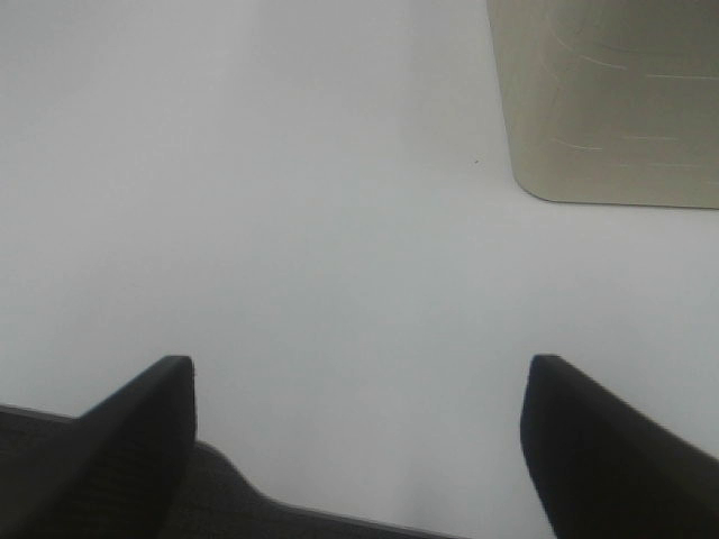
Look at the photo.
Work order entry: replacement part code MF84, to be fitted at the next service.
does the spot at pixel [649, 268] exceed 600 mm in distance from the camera nope
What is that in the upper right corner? Part of a beige, round-cornered object, possibly a bin
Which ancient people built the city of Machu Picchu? The Inca
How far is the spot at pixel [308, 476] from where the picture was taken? about 313 mm
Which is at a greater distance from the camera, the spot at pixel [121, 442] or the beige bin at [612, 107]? the beige bin at [612, 107]
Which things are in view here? A pale flat surface, part of a beige object with rounded corners, two dark gripper fingers and a dark area past the surface's edge.
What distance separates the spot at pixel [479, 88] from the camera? about 490 mm
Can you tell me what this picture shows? A close view of a plain pale surface with part of a beige, round-cornered object on it and two dark gripper fingers reaching in from below.
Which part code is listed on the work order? The part code listed is MF84.
